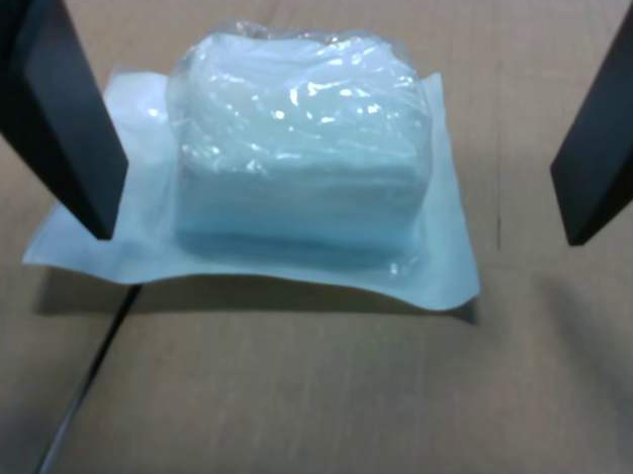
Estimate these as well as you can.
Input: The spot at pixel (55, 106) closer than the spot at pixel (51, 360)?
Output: yes
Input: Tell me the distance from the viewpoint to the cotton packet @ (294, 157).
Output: 11.6cm
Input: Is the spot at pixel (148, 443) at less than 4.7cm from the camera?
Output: no
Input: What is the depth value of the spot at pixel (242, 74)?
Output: 12.9cm
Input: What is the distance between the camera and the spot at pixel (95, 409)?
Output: 10.6cm
